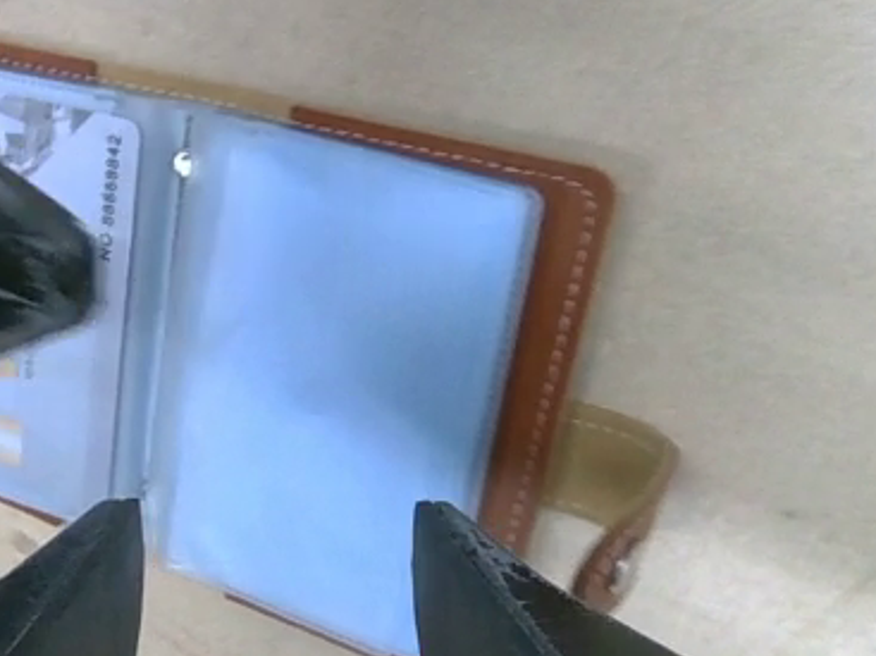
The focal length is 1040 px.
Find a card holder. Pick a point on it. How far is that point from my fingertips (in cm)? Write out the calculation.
Where the fingertips would meet: pixel (273, 537), depth: about 14.8 cm
Card holder: pixel (313, 368), depth: about 19.0 cm
Forward = object depth - fingertip depth = 19.0 - 14.8 = 4.2 cm
Right of the fingertips: about 0.7 cm
Down from the fingertips: about -2.3 cm
Total distance = sqrt(forward^2 + right^2 + down^2) = sqrt(4.2^2 + 0.7^2 + (-2.3)^2) = 4.8 cm
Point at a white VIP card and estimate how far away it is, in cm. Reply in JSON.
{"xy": [3, 423], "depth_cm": 22.7}
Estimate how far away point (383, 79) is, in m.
0.18
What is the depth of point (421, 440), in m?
0.18
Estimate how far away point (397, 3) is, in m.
0.18
